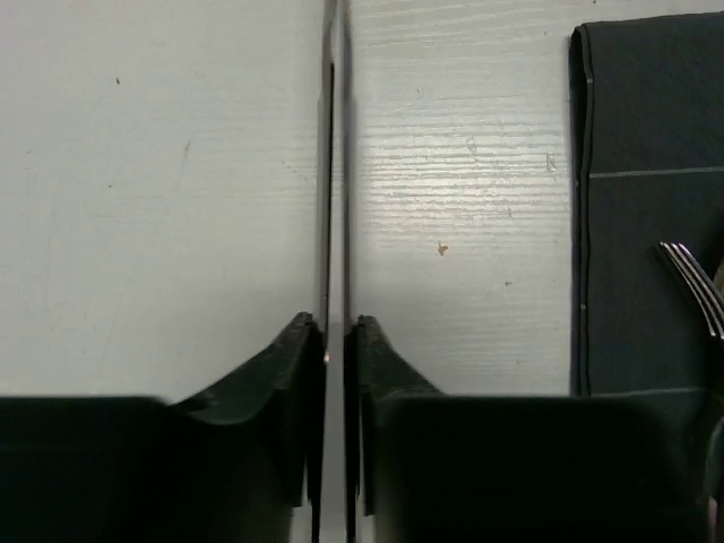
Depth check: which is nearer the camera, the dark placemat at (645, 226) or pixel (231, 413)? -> Pixel (231, 413)
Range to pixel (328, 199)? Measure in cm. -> About 19 centimetres
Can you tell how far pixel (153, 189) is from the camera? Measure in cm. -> About 19 centimetres
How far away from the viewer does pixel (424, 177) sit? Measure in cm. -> About 18 centimetres
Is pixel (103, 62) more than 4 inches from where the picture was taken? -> Yes
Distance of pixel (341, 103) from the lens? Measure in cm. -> About 18 centimetres
